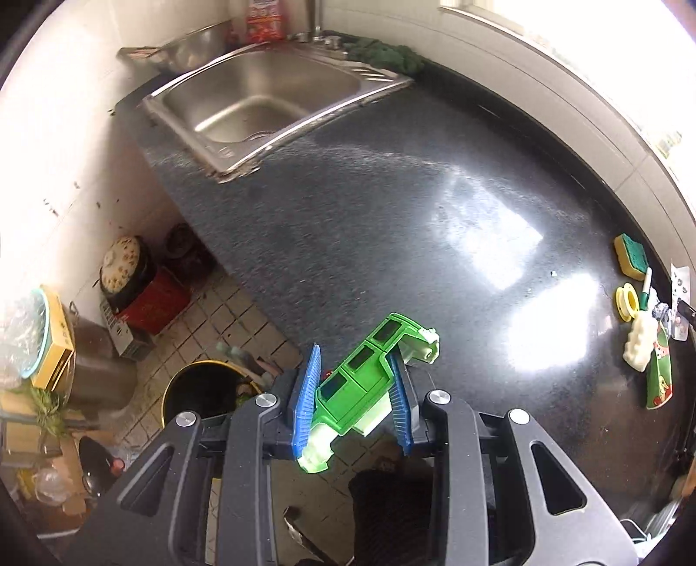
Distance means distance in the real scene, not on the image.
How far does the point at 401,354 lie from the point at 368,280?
140mm

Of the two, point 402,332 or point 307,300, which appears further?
point 307,300

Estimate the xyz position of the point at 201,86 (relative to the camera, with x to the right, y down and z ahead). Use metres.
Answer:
(-0.371, -0.495, 0.459)

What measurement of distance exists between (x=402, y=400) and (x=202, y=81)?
2.501 feet

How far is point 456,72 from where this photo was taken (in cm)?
36.9

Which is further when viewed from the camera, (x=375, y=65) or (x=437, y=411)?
(x=375, y=65)

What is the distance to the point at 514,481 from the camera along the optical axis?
43 millimetres

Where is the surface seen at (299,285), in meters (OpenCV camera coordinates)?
(-0.043, 0.002, 0.234)

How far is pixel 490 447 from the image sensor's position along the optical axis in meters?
0.061

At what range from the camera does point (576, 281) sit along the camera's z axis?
9.94 inches

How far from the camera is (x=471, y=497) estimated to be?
3.8cm

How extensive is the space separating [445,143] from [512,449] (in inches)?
14.71

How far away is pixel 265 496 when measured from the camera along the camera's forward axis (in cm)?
4.3

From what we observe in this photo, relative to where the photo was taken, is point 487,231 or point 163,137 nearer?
point 487,231

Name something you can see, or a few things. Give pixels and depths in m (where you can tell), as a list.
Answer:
- steel sink (257, 100): 0.590 m
- black trash bin (205, 392): 0.538 m
- sponge (631, 257)
- green cloth (387, 52)
- black counter (392, 218): 0.265 m

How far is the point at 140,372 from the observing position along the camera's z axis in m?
0.865

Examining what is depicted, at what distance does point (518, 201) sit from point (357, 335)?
10.76 inches

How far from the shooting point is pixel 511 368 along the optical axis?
21.2cm
